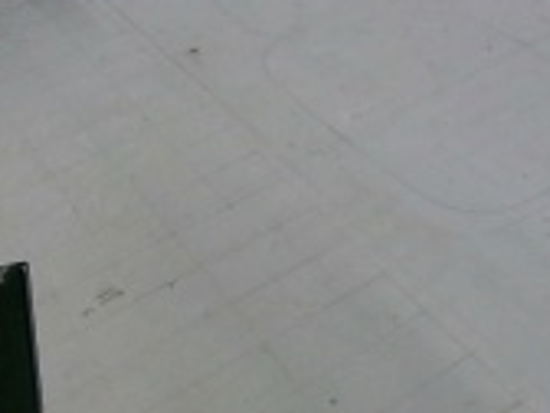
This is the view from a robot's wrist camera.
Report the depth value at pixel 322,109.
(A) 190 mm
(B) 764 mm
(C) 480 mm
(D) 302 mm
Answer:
D
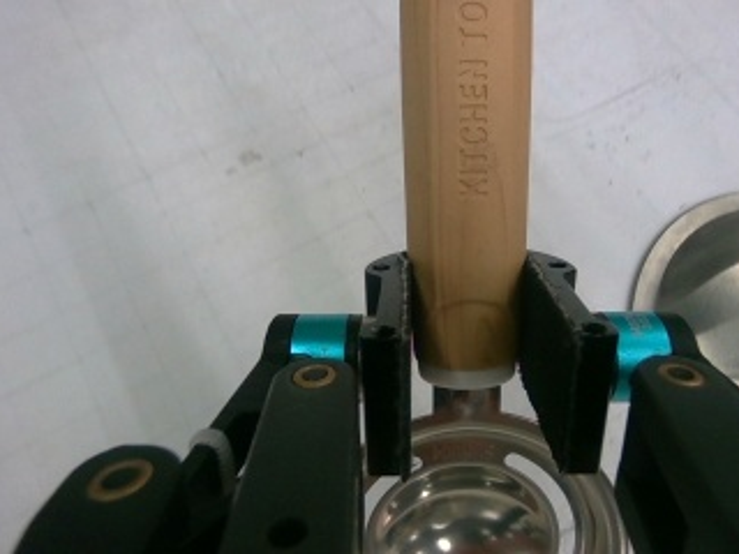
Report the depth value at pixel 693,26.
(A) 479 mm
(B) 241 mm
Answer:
B
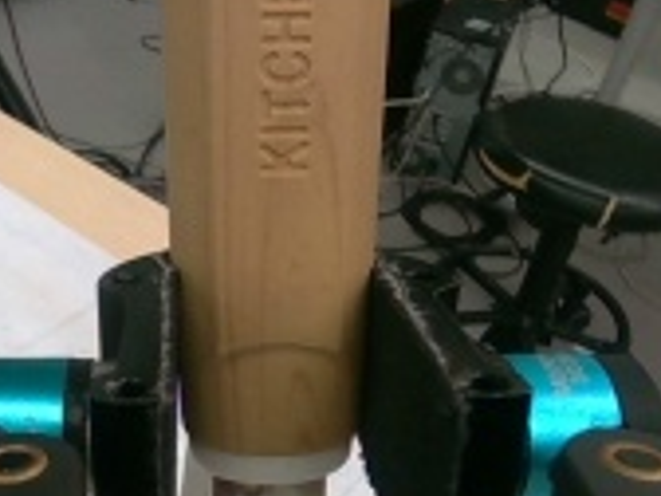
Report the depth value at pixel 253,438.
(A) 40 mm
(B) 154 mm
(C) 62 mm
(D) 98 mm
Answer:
D
